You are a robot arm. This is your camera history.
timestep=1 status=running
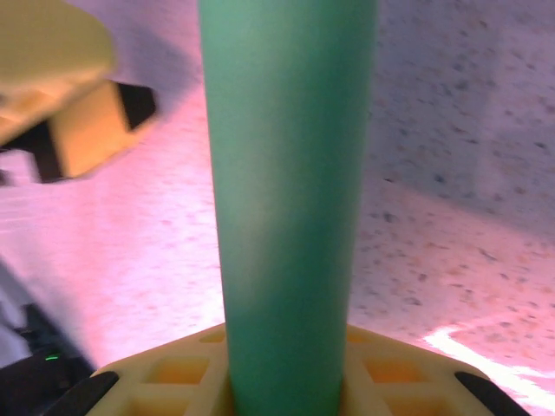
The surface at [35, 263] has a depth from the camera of 39.7 cm.
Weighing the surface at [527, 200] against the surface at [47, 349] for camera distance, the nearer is the surface at [527, 200].
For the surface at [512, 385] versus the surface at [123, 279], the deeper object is the surface at [123, 279].
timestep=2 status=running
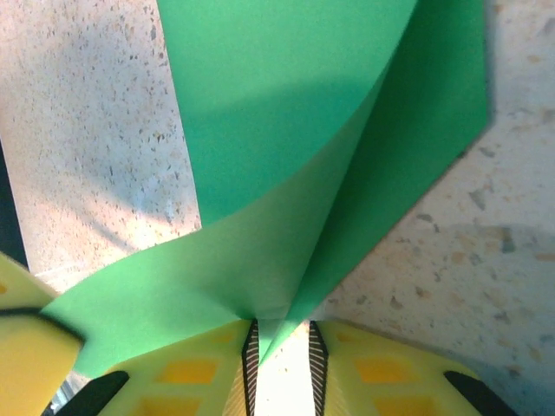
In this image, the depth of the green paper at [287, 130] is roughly 8.9 cm.
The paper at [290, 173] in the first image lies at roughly 4.9 cm from the camera.
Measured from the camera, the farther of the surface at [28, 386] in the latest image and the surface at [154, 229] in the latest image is the surface at [154, 229] in the latest image.
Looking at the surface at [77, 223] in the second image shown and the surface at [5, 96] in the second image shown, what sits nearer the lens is the surface at [77, 223] in the second image shown.
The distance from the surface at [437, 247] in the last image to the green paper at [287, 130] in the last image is 4.6 cm.
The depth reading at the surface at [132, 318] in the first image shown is 28.6 cm.
